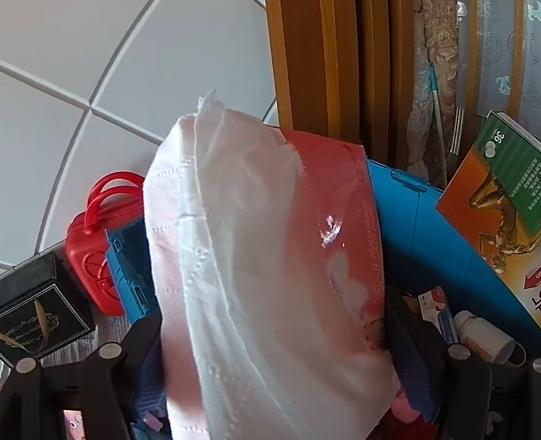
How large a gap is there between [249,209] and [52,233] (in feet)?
2.36

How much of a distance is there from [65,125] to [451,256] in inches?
29.16

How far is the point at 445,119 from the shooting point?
1054 millimetres

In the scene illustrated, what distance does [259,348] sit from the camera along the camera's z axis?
7.4cm

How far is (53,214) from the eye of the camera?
58.7 centimetres

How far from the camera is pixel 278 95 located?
28.61 inches

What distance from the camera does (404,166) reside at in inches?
41.08

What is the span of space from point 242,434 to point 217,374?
18 mm

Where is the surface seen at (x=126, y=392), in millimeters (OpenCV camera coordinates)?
(-38, 45, 67)

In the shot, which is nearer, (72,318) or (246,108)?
(72,318)

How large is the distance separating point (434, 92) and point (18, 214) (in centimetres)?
133.0

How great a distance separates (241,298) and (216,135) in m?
0.05

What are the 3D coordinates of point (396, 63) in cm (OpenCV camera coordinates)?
(37.5, -46.4, 80.2)

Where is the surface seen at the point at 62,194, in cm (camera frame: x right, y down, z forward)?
(-46.1, -5.1, 58.3)

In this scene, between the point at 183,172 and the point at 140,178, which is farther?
the point at 140,178

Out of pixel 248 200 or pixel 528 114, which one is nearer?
pixel 248 200

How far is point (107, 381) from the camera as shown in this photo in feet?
0.21

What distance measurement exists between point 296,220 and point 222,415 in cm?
5.8

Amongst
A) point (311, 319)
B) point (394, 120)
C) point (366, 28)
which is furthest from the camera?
point (394, 120)

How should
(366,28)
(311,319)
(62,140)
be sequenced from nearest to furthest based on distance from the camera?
(311,319)
(62,140)
(366,28)

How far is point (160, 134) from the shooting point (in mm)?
668

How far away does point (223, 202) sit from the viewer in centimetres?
8.4

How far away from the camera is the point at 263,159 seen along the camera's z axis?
0.09m
